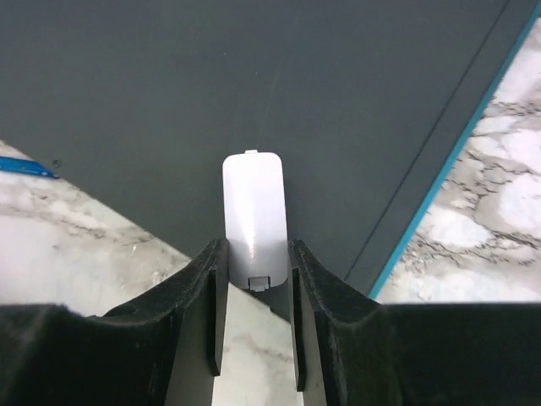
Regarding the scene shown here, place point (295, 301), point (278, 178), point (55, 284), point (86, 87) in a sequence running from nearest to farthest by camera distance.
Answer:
point (295, 301) → point (278, 178) → point (86, 87) → point (55, 284)

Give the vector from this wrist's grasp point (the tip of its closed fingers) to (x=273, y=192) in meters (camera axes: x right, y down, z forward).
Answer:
(0.006, -0.025, 0.002)

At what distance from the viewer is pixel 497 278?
229 millimetres

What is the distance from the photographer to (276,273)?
144 millimetres

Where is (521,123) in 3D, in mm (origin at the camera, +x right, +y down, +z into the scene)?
(179, -58, 237)

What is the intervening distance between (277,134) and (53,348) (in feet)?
0.541

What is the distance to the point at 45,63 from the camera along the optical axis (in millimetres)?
185

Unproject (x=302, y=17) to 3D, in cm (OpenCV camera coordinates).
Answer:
(1.7, -10.9, 19.1)

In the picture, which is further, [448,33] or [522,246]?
[522,246]

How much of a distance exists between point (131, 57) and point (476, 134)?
233 mm

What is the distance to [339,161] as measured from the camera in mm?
186

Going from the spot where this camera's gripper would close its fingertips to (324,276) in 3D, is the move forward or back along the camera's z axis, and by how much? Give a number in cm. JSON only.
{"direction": "back", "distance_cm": 5.1}

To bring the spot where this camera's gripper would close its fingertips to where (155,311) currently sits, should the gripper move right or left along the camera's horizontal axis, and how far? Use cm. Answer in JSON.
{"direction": "left", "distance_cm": 2.0}

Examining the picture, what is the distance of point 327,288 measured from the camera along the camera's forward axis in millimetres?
89

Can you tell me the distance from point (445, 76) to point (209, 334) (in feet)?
0.627

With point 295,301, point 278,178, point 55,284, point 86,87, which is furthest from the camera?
point 55,284

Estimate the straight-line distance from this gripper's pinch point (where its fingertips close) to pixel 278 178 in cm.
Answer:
3.3

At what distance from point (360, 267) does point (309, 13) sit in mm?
148

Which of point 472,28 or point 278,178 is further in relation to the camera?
point 472,28

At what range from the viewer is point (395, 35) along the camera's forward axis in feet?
0.632

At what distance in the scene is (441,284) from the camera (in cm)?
22.7

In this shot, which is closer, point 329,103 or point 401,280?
point 329,103

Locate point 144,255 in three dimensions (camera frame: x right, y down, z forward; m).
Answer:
(-0.086, 0.034, 0.222)

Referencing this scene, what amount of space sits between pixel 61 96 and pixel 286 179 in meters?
0.134

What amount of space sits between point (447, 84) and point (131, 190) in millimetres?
190

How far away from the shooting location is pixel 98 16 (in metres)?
0.187

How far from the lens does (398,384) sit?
3.0 centimetres
